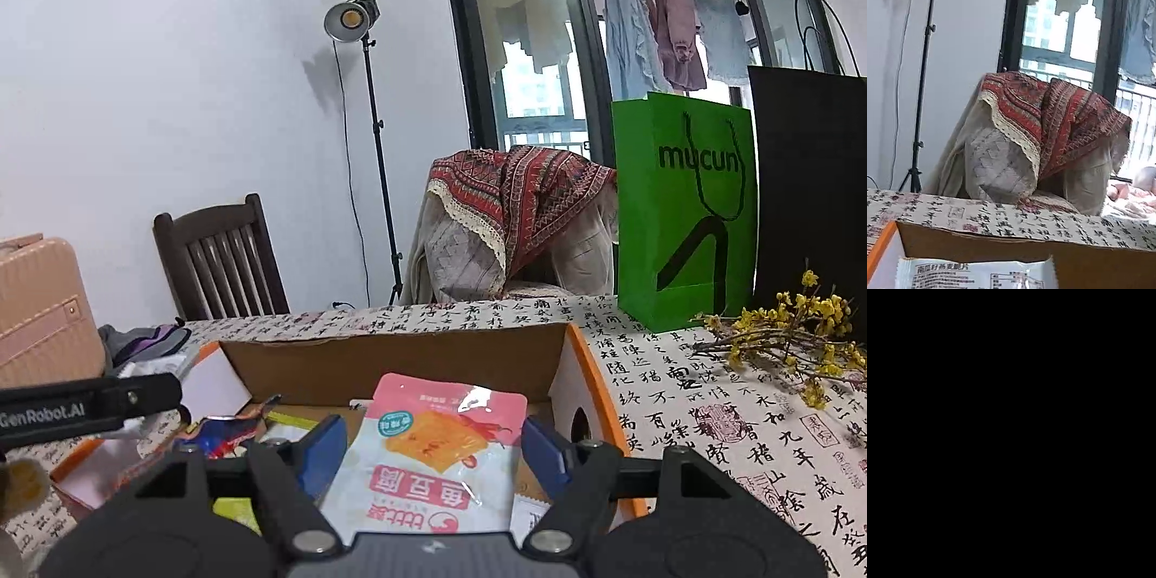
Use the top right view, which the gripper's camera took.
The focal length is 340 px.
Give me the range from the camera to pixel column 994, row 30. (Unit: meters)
1.79 meters
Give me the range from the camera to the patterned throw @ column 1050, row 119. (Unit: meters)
1.06 meters
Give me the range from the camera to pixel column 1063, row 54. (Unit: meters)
2.77 meters
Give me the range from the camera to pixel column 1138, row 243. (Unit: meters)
0.52 meters
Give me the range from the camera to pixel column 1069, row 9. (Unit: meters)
2.65 meters
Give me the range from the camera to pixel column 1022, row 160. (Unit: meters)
1.02 meters
